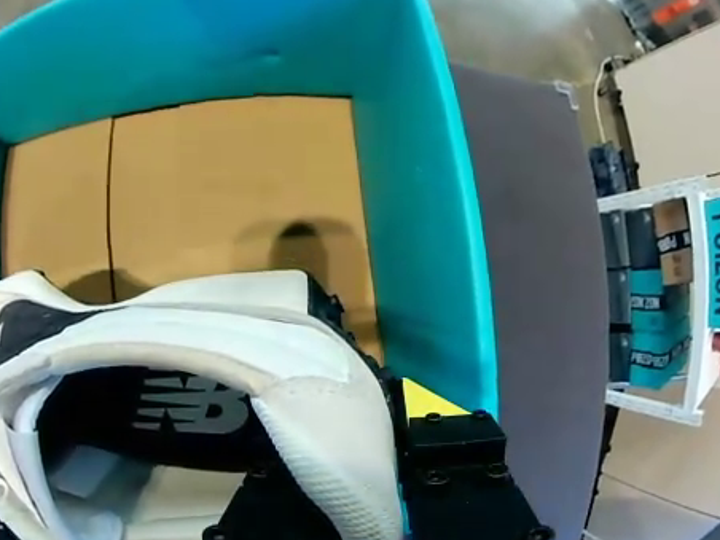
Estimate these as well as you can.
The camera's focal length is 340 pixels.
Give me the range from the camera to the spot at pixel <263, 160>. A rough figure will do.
About 10 in from the camera.

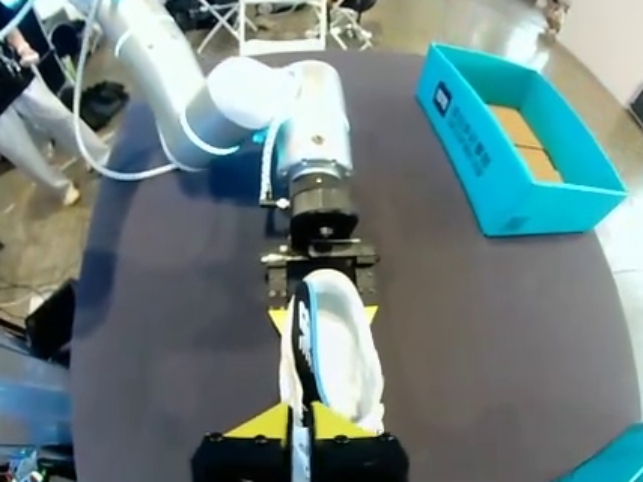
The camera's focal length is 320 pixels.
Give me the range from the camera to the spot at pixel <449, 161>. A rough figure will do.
About 21 in from the camera.

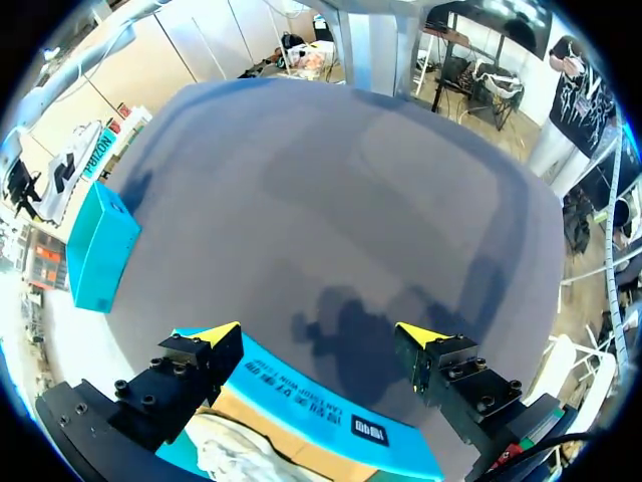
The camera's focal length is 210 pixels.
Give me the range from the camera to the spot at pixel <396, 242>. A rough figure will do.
About 13 in from the camera.

